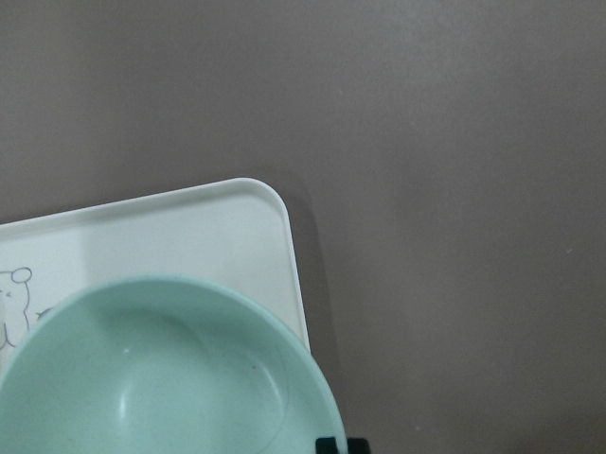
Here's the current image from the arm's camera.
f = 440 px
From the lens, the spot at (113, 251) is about 34 centimetres away.
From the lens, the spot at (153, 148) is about 34 centimetres away.
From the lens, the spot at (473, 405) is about 29 centimetres away.
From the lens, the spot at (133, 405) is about 21 centimetres away.
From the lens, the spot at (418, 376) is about 30 centimetres away.
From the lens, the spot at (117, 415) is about 21 centimetres away.
